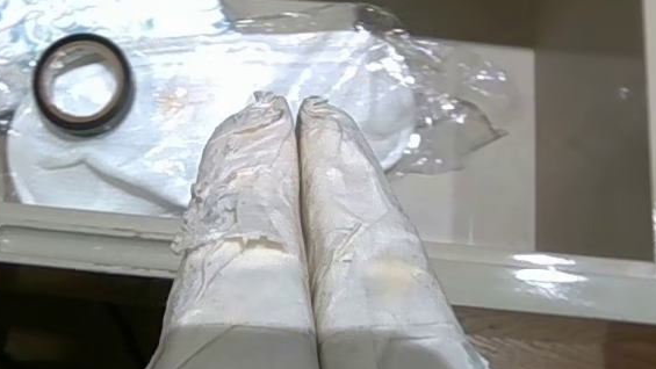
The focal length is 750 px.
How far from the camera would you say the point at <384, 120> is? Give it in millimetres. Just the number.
512
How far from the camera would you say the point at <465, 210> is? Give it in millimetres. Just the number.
541
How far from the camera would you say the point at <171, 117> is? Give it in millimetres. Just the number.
468
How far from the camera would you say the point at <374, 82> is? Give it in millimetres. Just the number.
509
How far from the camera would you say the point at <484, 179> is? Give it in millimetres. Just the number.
548
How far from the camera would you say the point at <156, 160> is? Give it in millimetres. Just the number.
464
